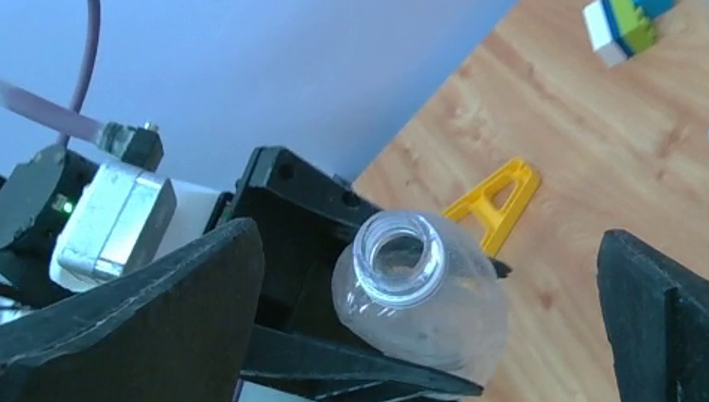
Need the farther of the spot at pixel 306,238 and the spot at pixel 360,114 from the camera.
It would be the spot at pixel 360,114.

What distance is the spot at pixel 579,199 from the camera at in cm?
About 55.1 centimeters.

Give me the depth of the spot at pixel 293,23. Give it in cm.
Approximately 73.3 centimeters.

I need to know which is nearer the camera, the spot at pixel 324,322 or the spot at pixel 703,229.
Closer: the spot at pixel 324,322

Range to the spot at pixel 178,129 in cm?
Roughly 77.3 centimeters from the viewpoint.

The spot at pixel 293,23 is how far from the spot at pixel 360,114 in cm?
Around 14.7 centimeters, point to point.

